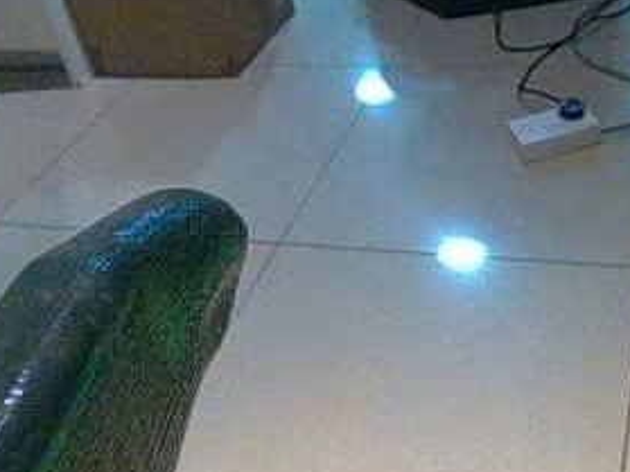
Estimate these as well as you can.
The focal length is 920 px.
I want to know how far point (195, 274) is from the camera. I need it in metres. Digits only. 0.094
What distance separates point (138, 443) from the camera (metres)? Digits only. 0.080
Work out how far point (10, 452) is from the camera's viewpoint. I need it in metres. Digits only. 0.066
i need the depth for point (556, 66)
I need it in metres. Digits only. 1.413
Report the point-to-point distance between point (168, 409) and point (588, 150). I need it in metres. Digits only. 1.221
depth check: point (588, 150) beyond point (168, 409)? yes
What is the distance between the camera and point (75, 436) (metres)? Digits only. 0.070
